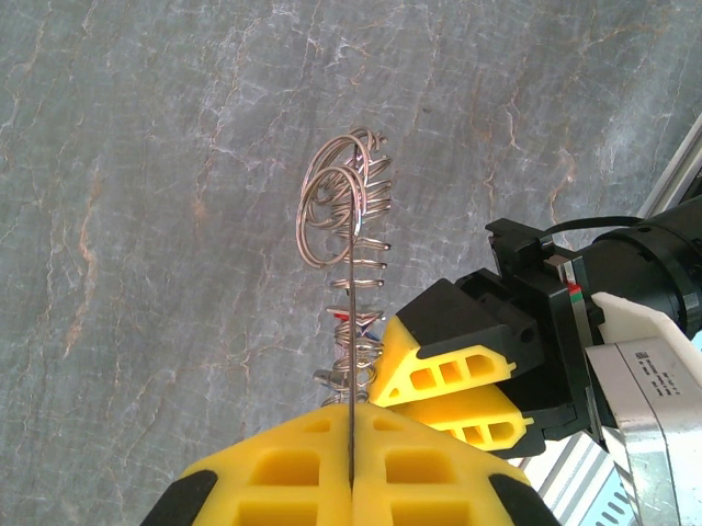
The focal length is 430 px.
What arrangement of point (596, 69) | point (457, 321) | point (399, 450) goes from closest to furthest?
point (399, 450), point (457, 321), point (596, 69)

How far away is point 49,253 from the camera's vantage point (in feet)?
1.329

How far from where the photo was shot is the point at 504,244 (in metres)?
0.190

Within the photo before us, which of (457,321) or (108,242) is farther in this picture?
(108,242)

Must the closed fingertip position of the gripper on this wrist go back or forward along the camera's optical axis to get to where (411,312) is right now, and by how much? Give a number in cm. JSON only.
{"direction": "forward", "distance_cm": 10.4}

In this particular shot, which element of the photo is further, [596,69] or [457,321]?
[596,69]

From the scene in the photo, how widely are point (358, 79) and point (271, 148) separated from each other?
0.354ft

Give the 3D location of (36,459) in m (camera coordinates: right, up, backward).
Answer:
(-0.289, -0.183, -0.399)

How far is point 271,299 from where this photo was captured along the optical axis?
40.9 centimetres

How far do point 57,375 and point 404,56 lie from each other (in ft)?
1.478

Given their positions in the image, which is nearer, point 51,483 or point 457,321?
point 457,321

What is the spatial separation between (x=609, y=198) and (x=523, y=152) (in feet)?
0.315

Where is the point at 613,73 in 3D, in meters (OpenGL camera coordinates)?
(0.267, 0.189, -0.425)

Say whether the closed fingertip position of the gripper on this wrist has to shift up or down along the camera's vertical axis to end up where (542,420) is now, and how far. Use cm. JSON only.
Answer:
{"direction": "down", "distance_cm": 3.0}

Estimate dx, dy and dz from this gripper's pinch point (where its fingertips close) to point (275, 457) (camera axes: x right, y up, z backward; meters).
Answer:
(-0.013, 0.002, 0.022)

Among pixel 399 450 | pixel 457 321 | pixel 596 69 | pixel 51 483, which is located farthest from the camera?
pixel 596 69

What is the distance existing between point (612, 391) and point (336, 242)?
12.07 inches

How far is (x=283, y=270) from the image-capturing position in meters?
0.410

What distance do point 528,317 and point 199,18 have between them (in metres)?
0.417

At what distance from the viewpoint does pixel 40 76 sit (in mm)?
410

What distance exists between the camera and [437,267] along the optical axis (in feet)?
1.360

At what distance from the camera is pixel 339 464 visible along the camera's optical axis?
66mm

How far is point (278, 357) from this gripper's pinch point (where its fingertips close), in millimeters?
326

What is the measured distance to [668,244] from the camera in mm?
191

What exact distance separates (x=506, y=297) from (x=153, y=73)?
1.288 ft

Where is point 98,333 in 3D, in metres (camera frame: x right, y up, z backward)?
(-0.234, -0.066, -0.404)

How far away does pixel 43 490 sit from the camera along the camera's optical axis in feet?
1.308
